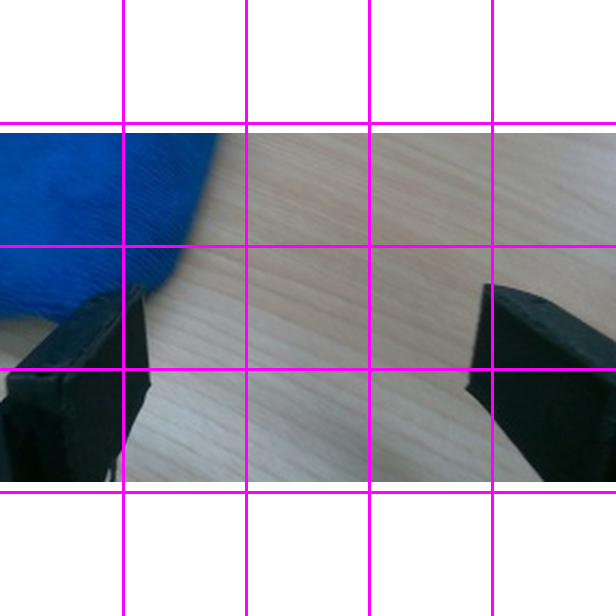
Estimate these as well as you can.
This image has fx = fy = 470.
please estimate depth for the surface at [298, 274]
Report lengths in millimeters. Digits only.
169

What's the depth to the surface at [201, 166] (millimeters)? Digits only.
173

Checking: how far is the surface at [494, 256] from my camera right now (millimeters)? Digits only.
183

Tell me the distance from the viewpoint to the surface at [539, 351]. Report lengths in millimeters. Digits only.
82

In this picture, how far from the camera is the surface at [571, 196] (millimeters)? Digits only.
207

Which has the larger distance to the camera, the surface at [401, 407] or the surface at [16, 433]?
surface at [401, 407]

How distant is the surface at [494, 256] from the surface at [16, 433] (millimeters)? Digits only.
168

